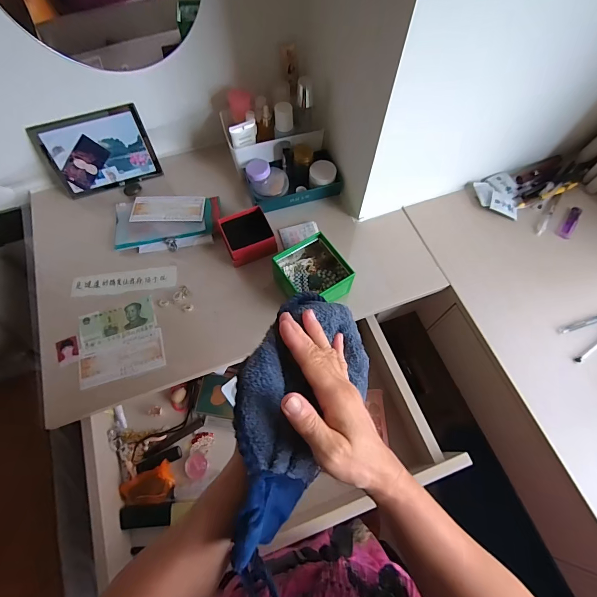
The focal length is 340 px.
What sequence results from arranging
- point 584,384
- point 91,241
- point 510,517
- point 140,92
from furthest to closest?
point 510,517 → point 91,241 → point 140,92 → point 584,384

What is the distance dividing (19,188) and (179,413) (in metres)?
0.597

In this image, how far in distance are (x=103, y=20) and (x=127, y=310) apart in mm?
1166

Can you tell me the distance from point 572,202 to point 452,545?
0.741 meters

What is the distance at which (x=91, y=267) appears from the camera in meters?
0.809

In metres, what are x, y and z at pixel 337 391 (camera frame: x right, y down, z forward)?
(0.032, 0.075, 0.274)

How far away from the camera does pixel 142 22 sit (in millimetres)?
1224

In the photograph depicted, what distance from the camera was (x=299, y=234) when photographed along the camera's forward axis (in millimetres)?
670

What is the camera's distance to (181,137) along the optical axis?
28.16 inches

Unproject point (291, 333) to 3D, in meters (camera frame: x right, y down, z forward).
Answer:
(-0.006, 0.031, 0.293)

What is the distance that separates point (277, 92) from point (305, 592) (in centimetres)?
78.3

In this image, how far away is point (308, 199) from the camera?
697 millimetres

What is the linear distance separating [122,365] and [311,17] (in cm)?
67.5

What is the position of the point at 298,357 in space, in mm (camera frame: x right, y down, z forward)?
(0, 50, 285)

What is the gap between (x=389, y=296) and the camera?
64.8 centimetres

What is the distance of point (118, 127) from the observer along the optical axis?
658 mm

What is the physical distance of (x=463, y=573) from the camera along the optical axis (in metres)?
0.263

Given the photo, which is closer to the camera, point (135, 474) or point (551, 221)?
point (135, 474)

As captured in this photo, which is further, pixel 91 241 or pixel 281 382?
pixel 91 241

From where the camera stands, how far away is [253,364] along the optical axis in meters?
0.286

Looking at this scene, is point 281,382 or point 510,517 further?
point 510,517

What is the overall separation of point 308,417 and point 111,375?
44.0 cm

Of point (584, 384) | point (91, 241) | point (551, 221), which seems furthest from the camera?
point (91, 241)
